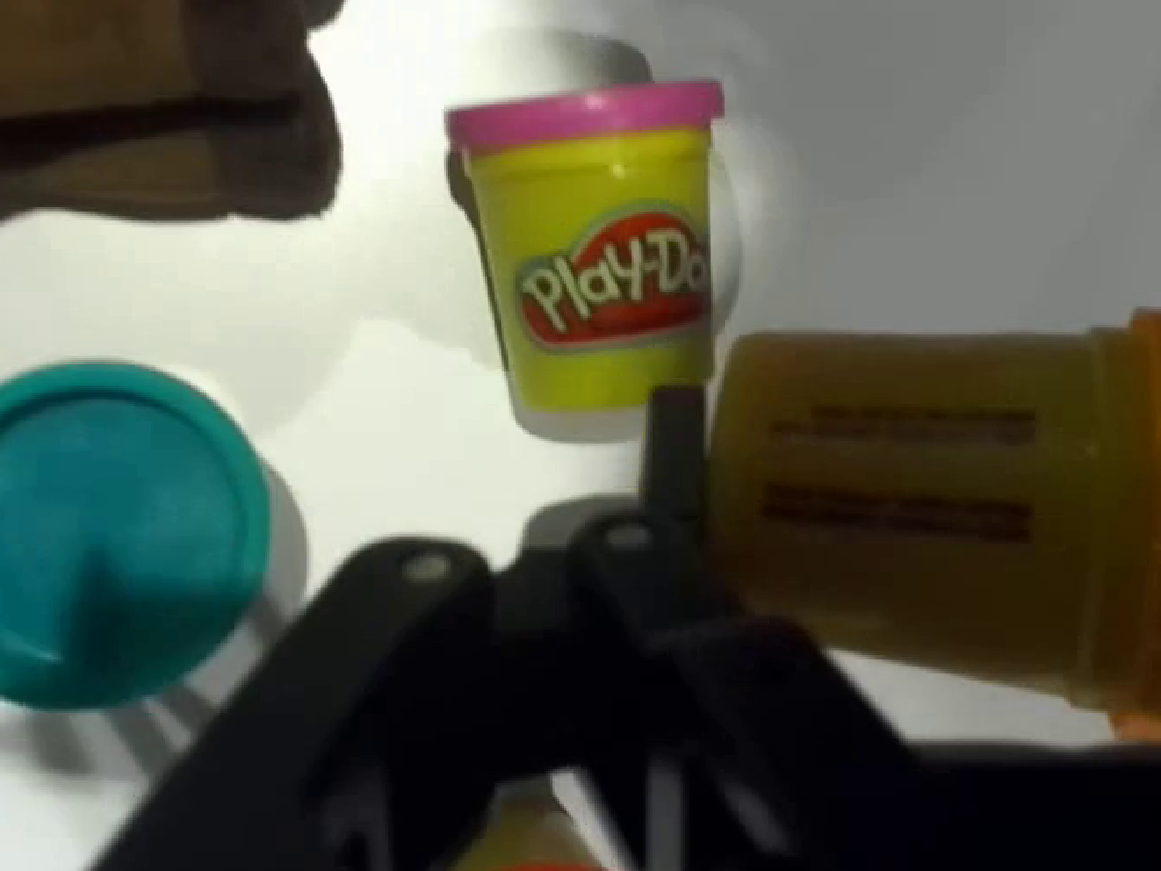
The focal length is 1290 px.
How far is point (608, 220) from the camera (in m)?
0.216
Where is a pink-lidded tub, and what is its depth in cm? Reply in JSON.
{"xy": [603, 260], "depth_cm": 21.7}
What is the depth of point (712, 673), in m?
0.095
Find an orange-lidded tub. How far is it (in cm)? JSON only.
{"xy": [931, 506], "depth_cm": 13.9}
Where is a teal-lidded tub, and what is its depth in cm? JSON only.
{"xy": [81, 534], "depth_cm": 19.3}
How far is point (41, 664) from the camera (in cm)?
18.6
